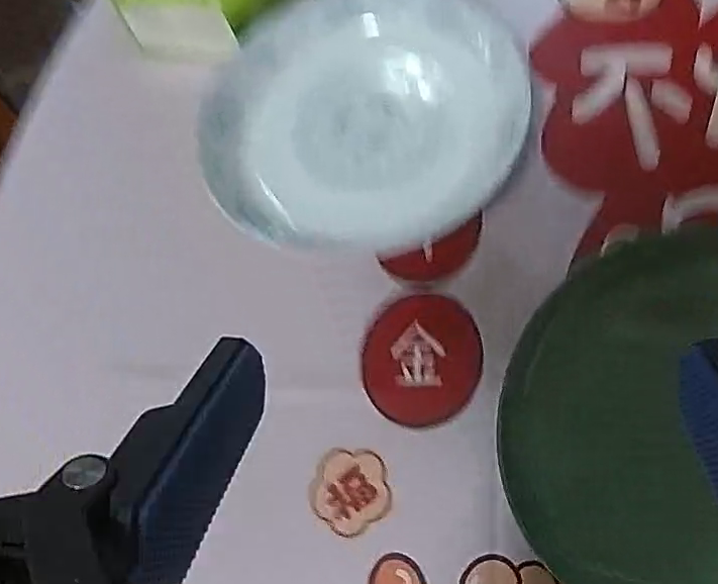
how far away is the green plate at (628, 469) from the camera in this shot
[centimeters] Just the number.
23.8
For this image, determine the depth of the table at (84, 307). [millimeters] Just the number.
336
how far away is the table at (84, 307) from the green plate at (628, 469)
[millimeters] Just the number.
293
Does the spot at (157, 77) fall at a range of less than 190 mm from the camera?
no
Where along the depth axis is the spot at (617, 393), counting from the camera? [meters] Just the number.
0.247
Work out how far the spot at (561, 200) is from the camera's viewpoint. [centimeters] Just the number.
29.4
